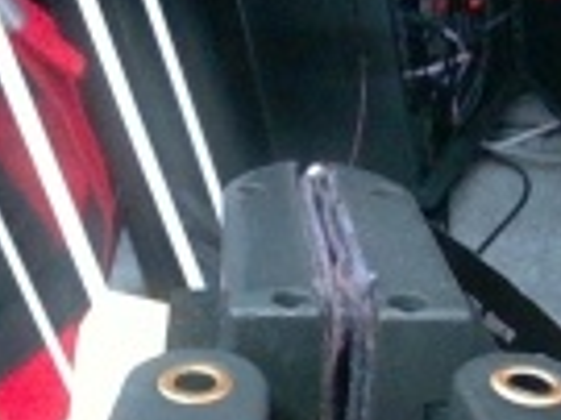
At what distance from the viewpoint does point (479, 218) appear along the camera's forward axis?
191.2 centimetres

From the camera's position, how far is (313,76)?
5.928 feet

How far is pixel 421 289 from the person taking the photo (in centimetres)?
8.5

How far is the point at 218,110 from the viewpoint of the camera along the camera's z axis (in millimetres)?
1767

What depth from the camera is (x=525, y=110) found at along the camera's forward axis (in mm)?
2271

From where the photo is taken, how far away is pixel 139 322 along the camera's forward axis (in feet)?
2.377

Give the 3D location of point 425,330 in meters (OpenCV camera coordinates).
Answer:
(0.013, 0.011, 0.081)

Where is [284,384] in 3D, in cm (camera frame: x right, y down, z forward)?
(0.0, 1.6, 8.2)

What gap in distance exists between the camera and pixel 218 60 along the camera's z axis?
1755 mm

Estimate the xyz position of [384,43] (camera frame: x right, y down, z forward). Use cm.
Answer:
(18.8, -30.8, 168.8)

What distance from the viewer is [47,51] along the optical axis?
307 millimetres

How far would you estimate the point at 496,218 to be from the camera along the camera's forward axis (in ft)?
6.233
